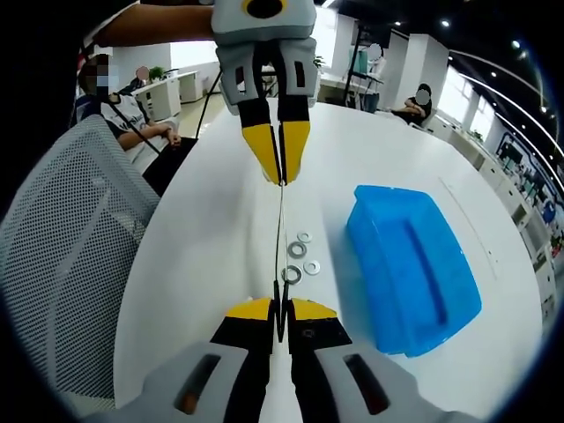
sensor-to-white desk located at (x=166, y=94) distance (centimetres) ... 218.6
